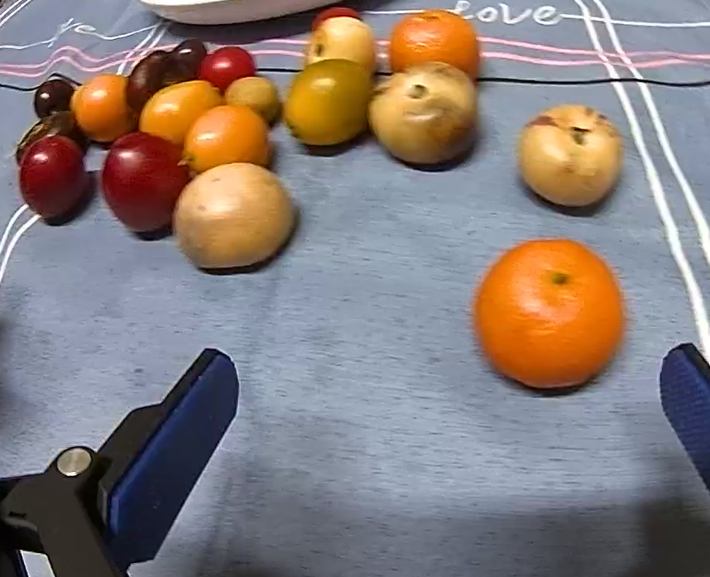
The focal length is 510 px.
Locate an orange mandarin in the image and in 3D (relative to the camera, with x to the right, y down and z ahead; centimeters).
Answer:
(548,312), at (4.9, 0.7, 12.3)

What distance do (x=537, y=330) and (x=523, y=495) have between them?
46mm

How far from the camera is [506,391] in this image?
143 millimetres

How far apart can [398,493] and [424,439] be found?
17 millimetres

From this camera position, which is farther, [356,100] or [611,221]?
[356,100]

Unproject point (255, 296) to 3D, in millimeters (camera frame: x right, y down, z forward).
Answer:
(-35, 3, 177)

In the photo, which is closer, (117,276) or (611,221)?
(611,221)

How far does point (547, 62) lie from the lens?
0.232 metres

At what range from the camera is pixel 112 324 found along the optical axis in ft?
0.590

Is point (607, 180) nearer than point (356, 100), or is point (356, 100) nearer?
point (607, 180)

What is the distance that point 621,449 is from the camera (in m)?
0.125

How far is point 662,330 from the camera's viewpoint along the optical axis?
0.141 meters

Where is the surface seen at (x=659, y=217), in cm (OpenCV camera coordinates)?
(11.5, -2.4, 16.6)

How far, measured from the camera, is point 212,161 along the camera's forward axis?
0.640 ft

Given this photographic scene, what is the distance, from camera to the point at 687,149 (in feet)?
0.591

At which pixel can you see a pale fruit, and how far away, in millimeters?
(571,154), 162 millimeters

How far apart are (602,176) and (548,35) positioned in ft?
0.440

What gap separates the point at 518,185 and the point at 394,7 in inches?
6.97

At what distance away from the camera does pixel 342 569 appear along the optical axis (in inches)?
4.84
